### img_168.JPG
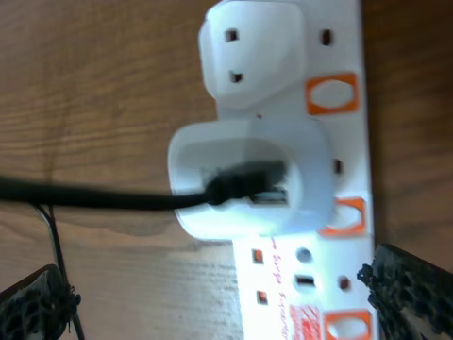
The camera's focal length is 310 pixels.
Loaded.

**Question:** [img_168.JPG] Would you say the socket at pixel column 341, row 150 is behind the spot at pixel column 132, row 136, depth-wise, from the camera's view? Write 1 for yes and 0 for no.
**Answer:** 0

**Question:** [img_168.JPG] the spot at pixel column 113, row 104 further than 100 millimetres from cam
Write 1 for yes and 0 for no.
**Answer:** 1

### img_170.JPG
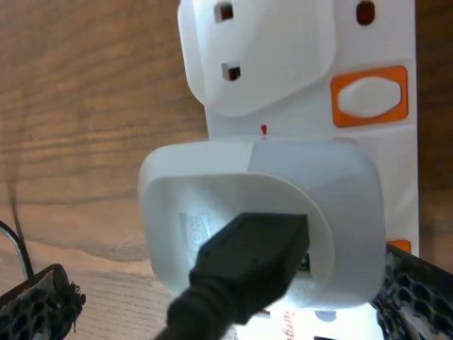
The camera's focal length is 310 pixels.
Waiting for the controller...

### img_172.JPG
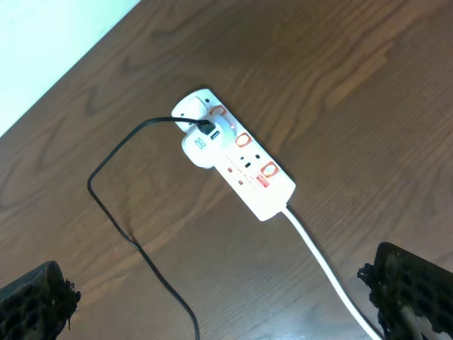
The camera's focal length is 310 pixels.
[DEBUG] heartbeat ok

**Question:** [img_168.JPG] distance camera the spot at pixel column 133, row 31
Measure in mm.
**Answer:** Roughly 189 millimetres from the viewpoint.

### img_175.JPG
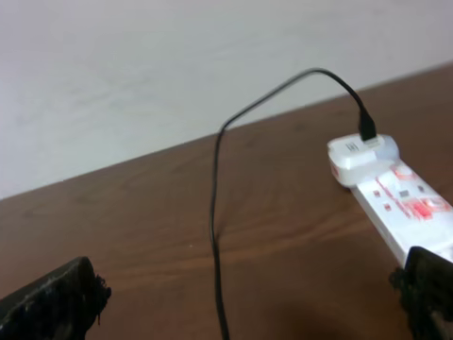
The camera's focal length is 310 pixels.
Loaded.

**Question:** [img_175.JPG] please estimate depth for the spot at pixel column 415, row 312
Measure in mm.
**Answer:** Maybe 86 millimetres.

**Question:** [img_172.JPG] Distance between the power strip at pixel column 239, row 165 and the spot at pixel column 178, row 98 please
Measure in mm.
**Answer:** I'd say 151 millimetres.

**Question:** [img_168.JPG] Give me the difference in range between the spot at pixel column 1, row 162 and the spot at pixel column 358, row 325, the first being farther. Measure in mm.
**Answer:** Looks like 109 millimetres.

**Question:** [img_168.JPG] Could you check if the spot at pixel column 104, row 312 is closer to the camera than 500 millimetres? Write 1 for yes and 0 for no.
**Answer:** 1

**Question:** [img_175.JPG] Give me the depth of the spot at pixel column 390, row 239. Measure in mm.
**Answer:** 267 millimetres or so.

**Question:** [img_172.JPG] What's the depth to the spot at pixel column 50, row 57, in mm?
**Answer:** Roughly 482 millimetres from the viewpoint.

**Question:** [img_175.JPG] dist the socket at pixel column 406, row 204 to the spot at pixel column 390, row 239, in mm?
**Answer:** roughly 40 millimetres

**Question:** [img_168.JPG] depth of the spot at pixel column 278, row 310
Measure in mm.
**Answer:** 158 millimetres from the camera.

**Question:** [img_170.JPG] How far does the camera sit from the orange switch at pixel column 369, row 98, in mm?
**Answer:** 92 millimetres from the camera.

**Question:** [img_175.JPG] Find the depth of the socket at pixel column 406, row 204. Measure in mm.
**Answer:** Estimated at 280 millimetres.

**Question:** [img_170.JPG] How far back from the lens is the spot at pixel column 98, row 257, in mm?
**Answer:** Looks like 185 millimetres.

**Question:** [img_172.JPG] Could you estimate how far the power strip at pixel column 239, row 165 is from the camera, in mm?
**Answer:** 414 millimetres.

